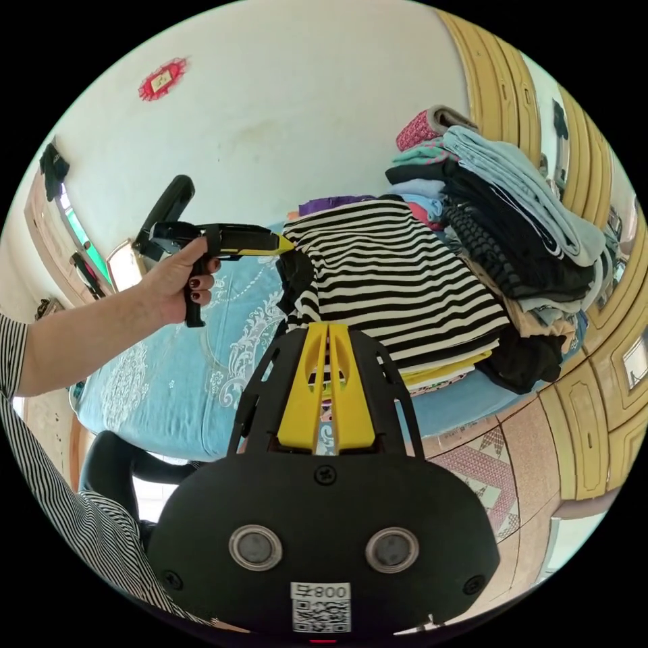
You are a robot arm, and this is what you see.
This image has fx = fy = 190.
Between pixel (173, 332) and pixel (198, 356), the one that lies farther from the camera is pixel (173, 332).
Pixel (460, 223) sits 52 centimeters from the camera.
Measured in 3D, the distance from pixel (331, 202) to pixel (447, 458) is 149 centimeters.
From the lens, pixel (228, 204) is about 87 centimeters away.
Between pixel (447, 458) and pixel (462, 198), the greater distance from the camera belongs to pixel (447, 458).
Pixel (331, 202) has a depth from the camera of 85 centimeters.
